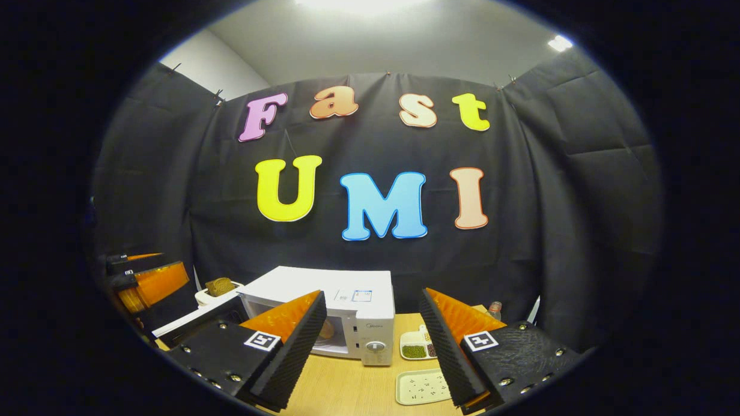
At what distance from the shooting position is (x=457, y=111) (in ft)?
2.588

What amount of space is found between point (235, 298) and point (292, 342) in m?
0.452

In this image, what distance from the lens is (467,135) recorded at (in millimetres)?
778

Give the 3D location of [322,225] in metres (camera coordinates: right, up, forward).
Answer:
(-0.190, -0.079, 0.751)

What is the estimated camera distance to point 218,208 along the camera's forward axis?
72.4 centimetres

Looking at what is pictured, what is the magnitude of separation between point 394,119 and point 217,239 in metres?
1.089

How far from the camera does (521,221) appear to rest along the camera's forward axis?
2.216 ft

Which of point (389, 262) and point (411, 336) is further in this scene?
point (389, 262)

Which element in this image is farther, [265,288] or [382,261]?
[382,261]

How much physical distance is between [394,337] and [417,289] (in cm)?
28.1

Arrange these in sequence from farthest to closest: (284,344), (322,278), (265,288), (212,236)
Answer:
(212,236) > (322,278) > (265,288) > (284,344)

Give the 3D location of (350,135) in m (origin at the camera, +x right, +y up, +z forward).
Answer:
(-0.086, 0.358, 0.779)

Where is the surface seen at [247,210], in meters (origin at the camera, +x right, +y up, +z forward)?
(-0.556, -0.009, 0.735)

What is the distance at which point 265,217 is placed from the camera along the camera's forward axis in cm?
73.7

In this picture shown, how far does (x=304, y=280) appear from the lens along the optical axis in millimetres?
506

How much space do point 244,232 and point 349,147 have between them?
64.2 cm

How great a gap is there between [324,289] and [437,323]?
431 millimetres

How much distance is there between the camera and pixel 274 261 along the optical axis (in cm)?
73.2

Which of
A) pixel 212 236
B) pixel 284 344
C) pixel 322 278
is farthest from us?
pixel 212 236

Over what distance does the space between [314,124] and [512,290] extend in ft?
4.254

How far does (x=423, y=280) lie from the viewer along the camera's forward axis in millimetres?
735

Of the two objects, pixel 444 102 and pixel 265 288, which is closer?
pixel 265 288

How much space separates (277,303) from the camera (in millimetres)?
369
